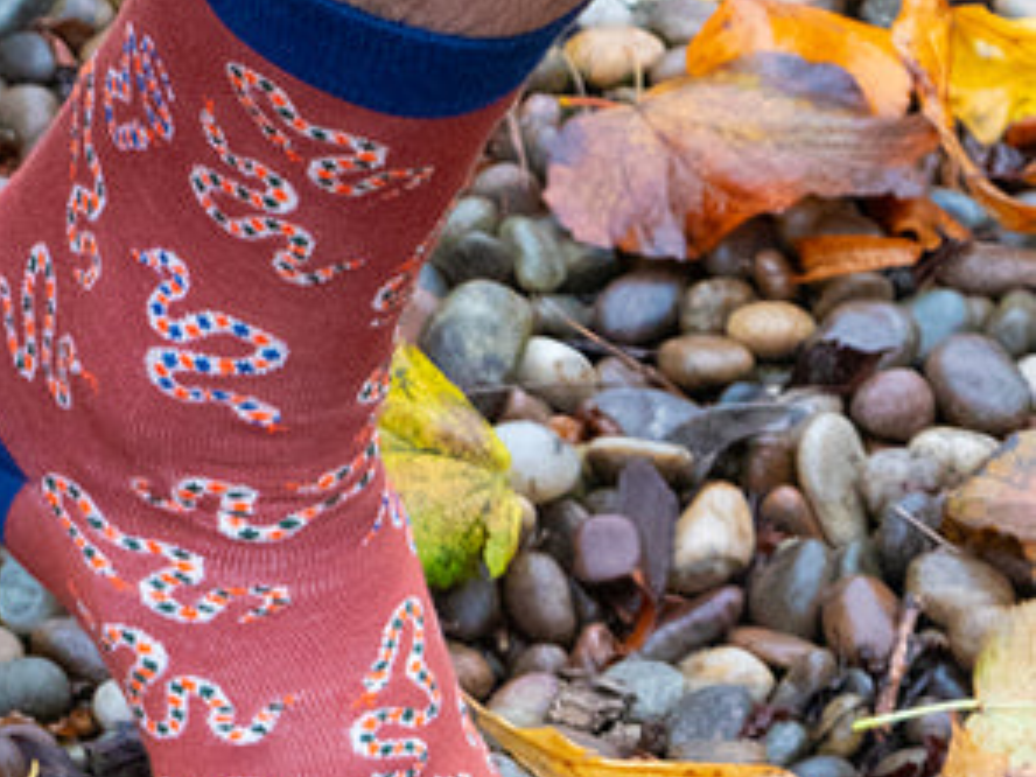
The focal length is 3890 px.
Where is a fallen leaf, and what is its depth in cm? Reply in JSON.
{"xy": [719, 162], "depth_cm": 116.4}
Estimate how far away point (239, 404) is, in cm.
90.3
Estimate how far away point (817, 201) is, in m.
1.18
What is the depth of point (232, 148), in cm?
84.6
